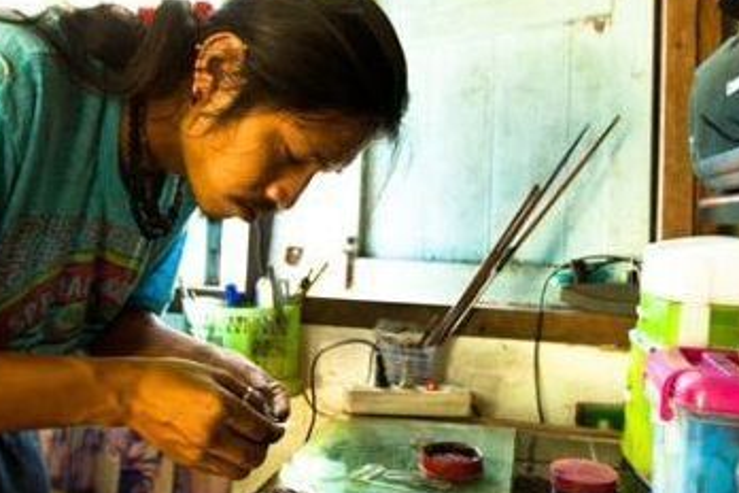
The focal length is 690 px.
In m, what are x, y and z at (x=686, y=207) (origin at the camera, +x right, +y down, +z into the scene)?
(0.71, -0.09, 1.49)

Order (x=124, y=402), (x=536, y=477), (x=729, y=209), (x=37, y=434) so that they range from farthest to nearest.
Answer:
(x=37, y=434) → (x=536, y=477) → (x=729, y=209) → (x=124, y=402)

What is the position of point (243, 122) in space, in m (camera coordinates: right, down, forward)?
(-0.16, -0.16, 0.88)

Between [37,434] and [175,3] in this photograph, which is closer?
[175,3]

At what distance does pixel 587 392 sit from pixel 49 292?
1133mm

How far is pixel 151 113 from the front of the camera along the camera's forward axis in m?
0.98

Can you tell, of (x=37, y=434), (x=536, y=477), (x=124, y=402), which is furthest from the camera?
(x=37, y=434)

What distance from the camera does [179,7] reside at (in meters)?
0.95

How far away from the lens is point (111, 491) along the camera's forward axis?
67.9 inches

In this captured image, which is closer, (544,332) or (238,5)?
(238,5)

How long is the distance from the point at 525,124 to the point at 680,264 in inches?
35.5

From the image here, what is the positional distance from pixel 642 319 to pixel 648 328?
55mm

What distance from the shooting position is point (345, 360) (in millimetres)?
1754

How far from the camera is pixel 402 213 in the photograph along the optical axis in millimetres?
1994

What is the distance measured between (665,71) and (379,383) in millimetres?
967

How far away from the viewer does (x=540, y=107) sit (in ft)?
5.87

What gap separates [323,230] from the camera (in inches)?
79.8

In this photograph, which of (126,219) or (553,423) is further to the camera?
(553,423)

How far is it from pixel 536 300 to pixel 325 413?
60 centimetres

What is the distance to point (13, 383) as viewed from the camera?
751 mm

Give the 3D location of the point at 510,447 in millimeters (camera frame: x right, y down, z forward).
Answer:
(255, 359, 1230)

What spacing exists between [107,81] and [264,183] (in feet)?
0.85

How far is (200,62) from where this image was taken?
2.93ft
